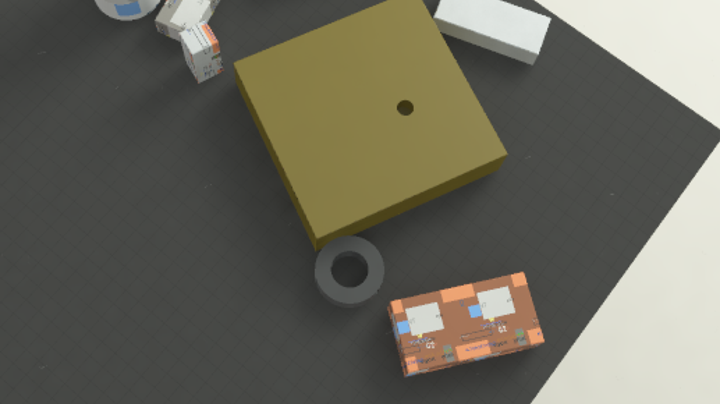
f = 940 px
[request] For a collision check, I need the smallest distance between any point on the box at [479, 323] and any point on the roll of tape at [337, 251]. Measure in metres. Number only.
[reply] 0.015
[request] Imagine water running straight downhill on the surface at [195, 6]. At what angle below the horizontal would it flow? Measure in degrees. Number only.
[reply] 1
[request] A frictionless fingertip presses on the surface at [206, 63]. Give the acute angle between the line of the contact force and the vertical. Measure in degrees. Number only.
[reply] 90
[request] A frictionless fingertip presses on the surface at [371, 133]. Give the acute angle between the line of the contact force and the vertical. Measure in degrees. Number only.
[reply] 0
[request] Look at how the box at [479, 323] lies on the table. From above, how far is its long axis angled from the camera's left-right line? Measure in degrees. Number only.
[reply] 13
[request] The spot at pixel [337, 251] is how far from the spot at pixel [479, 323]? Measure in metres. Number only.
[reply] 0.133
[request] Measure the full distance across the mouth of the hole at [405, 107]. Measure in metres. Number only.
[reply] 0.015
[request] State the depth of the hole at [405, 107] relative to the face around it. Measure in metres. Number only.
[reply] 0.015
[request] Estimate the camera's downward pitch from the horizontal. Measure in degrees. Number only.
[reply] 72
